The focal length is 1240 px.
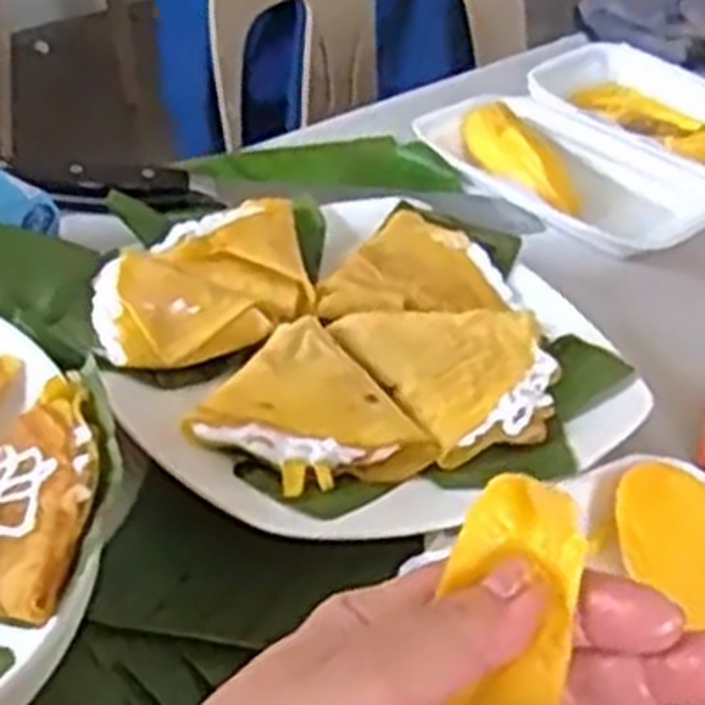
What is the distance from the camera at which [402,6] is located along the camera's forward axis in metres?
1.311

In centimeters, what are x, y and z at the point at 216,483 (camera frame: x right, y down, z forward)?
(-5.3, 5.1, 48.9)

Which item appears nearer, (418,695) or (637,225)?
(418,695)

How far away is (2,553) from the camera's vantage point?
0.413 m

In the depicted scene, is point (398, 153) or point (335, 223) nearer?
point (335, 223)

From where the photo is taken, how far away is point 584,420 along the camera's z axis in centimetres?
54.7

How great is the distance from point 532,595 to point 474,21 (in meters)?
1.081

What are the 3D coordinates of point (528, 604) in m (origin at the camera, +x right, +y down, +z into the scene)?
(0.042, 0.060, 0.298)

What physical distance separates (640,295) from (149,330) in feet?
0.962

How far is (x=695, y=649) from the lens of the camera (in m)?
0.291

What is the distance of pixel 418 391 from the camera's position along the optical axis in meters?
0.535

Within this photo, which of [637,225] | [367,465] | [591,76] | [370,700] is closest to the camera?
[370,700]

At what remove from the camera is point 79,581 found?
40.0cm

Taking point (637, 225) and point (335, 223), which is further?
point (637, 225)

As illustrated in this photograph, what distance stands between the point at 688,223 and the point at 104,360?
0.370m

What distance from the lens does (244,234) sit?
2.011ft

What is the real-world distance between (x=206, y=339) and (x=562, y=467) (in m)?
0.166

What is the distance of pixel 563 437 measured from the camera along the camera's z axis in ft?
1.748

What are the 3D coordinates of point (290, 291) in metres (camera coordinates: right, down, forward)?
(-0.030, -0.029, 0.591)

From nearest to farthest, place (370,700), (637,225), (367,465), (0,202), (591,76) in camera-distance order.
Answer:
(370,700) < (367,465) < (0,202) < (637,225) < (591,76)

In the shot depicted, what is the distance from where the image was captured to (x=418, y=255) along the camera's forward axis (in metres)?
0.619

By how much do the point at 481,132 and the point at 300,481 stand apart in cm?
35.4

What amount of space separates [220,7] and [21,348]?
2.184ft
